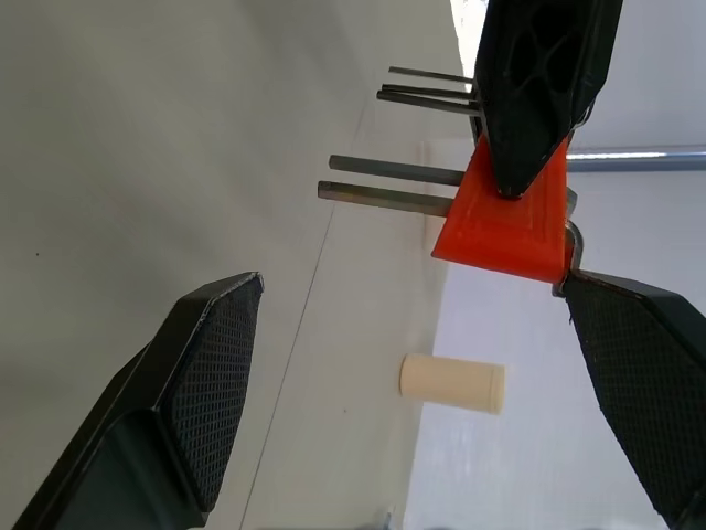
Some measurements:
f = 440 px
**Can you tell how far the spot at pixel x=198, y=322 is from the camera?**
Somewhere near 7.0 centimetres.

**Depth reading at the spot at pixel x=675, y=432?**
The camera is 6.4 centimetres from the spot at pixel x=675, y=432.

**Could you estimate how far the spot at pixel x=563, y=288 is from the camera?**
9.7 centimetres.

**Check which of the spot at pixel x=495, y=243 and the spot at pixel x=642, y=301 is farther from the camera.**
That would be the spot at pixel x=495, y=243.

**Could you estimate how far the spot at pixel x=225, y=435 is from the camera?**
That's 7.9 centimetres.

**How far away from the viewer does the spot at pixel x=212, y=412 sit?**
It's roughly 7.2 centimetres from the lens.

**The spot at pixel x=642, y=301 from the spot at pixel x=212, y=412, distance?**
Just about 7.4 centimetres.

